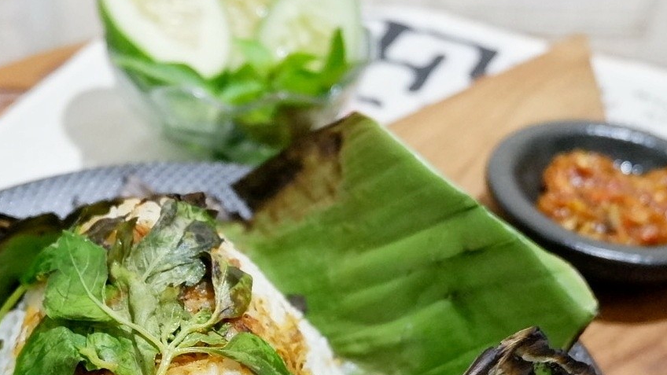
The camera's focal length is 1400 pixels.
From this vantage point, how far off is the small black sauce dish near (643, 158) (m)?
approximately 0.508m
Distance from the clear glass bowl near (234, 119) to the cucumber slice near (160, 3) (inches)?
approximately 2.4in
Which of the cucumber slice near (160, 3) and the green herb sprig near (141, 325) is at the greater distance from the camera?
the cucumber slice
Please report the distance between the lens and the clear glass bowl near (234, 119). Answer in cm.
approximately 49.5cm
